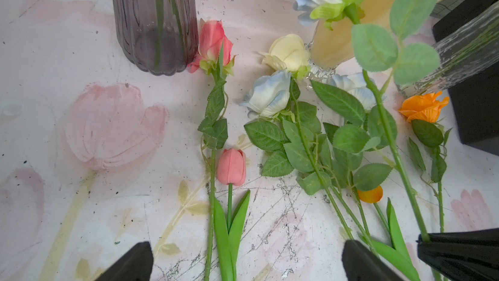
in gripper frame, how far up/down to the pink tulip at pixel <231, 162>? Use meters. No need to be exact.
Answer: The up/down move of the end effector in its own frame that lines it up with the pink tulip at pixel <231, 162> is 0.05 m down.
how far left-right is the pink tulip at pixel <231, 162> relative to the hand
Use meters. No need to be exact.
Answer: Best guess: 0.02 m to the left.
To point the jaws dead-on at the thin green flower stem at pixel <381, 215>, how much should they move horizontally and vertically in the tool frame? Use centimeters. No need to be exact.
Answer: It's 21 cm to the right and 16 cm down in the gripper's frame.
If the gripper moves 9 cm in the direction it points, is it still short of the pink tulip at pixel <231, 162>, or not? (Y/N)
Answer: Y.
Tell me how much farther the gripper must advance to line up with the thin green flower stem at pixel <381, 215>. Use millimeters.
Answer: Around 173 mm forward.
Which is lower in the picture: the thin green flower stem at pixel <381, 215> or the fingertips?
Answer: In the picture, the fingertips appear lower than the thin green flower stem at pixel <381, 215>.
